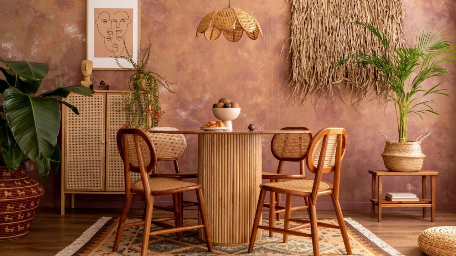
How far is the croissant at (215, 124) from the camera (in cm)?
277.5
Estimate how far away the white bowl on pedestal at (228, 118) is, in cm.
297.3
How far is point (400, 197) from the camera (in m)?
3.875
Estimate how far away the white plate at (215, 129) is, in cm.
272.1
